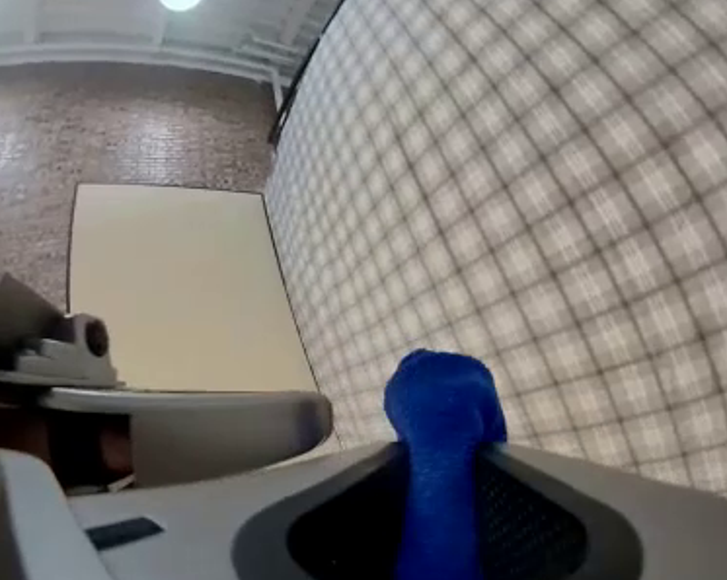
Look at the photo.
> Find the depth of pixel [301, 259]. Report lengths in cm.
Looks like 108.1 centimeters.
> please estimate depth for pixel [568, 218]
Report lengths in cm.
32.6 centimeters or so.
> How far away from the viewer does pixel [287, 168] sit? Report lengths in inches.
About 44.2 inches from the camera.
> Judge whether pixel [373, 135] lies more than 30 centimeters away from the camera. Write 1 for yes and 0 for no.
1
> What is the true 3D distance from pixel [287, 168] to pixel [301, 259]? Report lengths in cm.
Estimated: 36.8 centimeters.
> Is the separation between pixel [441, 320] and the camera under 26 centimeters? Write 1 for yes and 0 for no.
0
